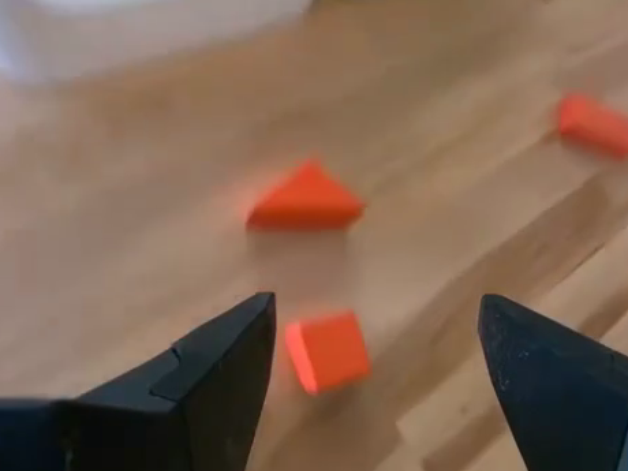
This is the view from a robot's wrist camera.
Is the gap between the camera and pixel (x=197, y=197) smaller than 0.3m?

yes

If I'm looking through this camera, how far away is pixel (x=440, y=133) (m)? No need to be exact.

Somewhere near 0.28m.

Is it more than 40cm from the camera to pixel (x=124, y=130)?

no

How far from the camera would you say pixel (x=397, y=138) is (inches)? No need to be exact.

Estimated at 11in.

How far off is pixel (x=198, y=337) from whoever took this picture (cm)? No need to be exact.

The depth is 8cm.

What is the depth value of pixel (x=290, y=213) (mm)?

The camera is 217mm from pixel (x=290, y=213).

